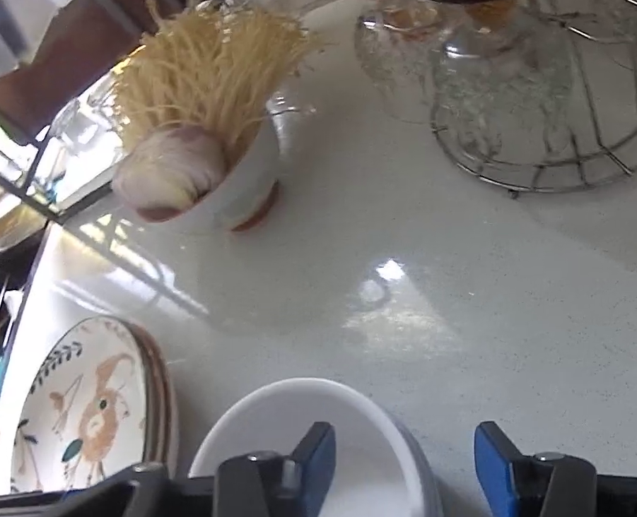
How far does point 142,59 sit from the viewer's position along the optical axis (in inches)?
13.46

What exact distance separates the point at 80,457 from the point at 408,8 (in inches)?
13.43

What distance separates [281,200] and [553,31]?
230 mm

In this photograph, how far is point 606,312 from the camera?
0.701 feet

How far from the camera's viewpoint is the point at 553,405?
0.674 feet

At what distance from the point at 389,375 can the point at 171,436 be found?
125 mm

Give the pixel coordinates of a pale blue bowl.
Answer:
[433, 509]

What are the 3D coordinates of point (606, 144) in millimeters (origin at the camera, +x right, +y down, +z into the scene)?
(157, -68, 253)

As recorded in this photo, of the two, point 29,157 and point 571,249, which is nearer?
point 571,249

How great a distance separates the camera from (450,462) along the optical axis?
8.53 inches

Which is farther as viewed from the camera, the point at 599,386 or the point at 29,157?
the point at 29,157

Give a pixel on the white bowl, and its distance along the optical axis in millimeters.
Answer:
(375, 509), 205 millimeters

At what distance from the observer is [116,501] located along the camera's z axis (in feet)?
0.255

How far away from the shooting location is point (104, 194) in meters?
0.552

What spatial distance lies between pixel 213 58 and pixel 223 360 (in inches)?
7.76

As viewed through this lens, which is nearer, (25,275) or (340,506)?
(340,506)

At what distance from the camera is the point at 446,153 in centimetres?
32.0

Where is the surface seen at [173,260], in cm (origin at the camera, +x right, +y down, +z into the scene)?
(-12.0, 0.0, 41.8)

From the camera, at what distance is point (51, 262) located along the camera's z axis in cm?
55.7
